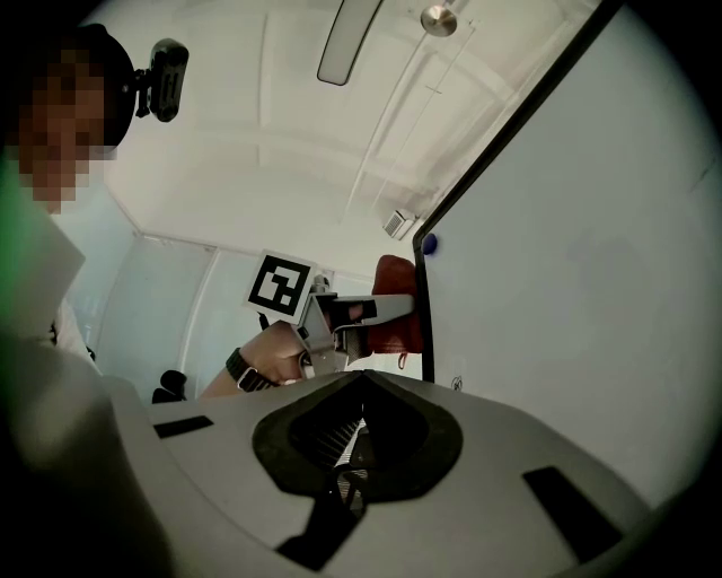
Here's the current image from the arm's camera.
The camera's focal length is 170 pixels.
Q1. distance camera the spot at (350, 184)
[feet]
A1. 7.1 ft

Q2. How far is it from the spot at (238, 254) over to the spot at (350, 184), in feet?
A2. 5.5 ft

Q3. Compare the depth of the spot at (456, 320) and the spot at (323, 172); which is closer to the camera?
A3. The spot at (456, 320)

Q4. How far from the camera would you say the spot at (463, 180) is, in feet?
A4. 0.5 ft

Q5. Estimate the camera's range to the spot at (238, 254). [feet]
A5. 4.7 ft

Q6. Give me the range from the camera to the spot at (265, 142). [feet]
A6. 5.2 ft

